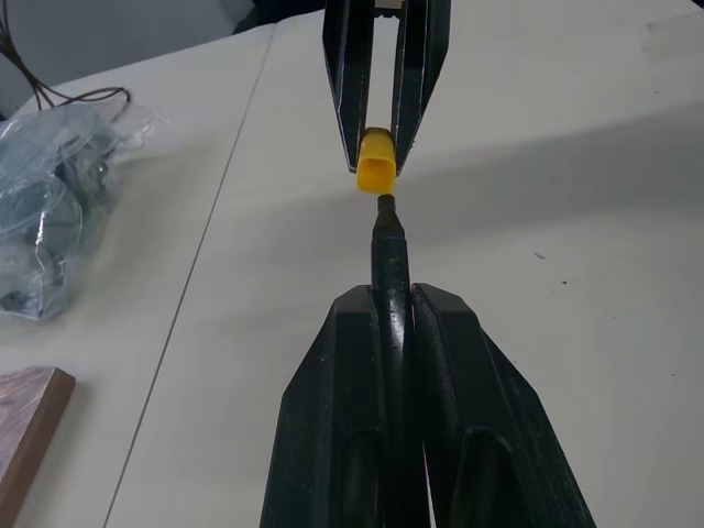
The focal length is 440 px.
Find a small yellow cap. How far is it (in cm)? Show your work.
Location: (375, 165)
Endpoints: (359, 161), (395, 161)
Span in pixels = 395 − 359 = 36 px
Real span ≈ 1.0 cm
Depth = focal length × real span ÷ span in pixels = 440 × 1.0 ÷ 36 = 12.2 cm
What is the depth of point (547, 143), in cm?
27.9
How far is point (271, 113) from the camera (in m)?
0.406
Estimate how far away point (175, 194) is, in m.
0.362
